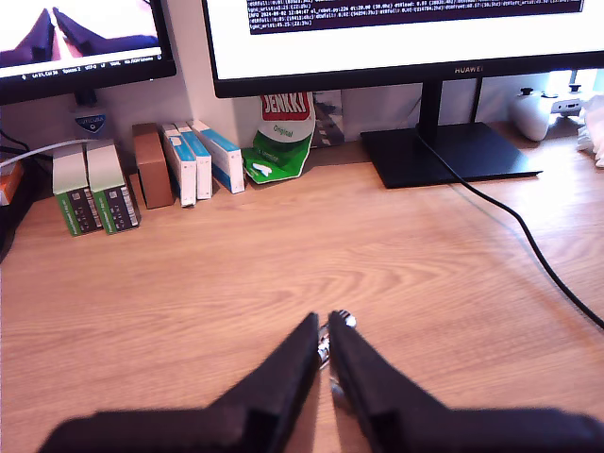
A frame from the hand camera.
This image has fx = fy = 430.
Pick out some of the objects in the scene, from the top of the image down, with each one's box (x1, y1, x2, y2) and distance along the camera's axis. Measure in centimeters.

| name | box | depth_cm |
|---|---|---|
| black computer monitor | [202, 0, 604, 188] | 44.6 |
| black computer monitor | [0, 0, 176, 105] | 42.4 |
| white game controller | [509, 84, 587, 142] | 59.6 |
| green snack bag | [242, 92, 315, 184] | 57.5 |
| blue and white box | [189, 120, 244, 193] | 49.0 |
| green and white box | [175, 123, 212, 200] | 48.6 |
| brown box | [132, 124, 175, 210] | 47.5 |
| green and white box | [161, 125, 197, 207] | 46.9 |
| green and white box | [87, 141, 141, 234] | 43.0 |
| green and white box | [53, 144, 103, 236] | 41.4 |
| orange box | [0, 161, 24, 206] | 48.7 |

